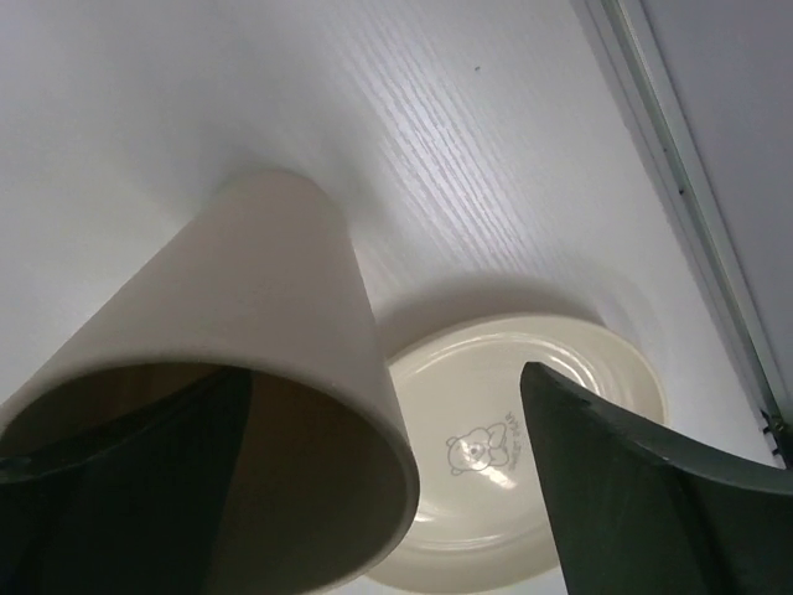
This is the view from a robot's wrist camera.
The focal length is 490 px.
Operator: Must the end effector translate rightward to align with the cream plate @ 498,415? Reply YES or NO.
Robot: YES
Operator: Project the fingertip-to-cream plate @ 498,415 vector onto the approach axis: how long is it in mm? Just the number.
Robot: 45
